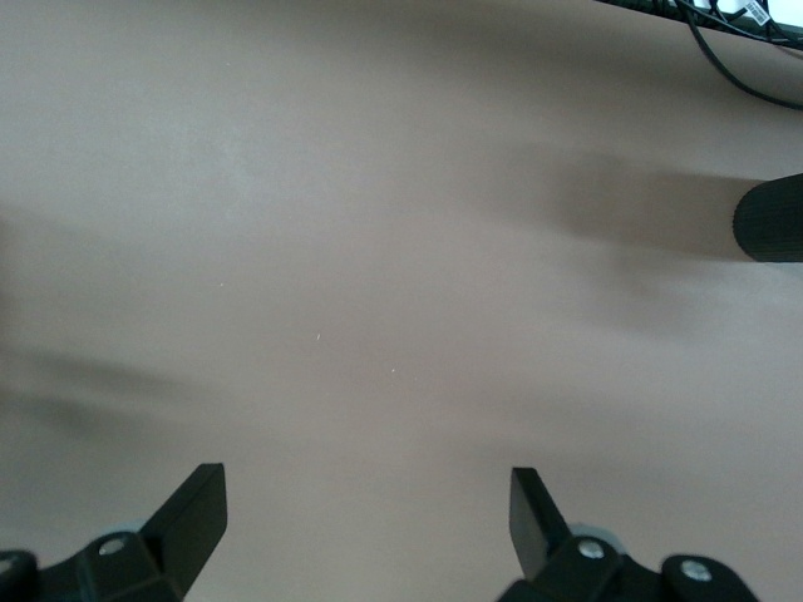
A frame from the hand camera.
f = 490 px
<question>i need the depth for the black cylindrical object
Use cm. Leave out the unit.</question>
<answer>49.3</answer>
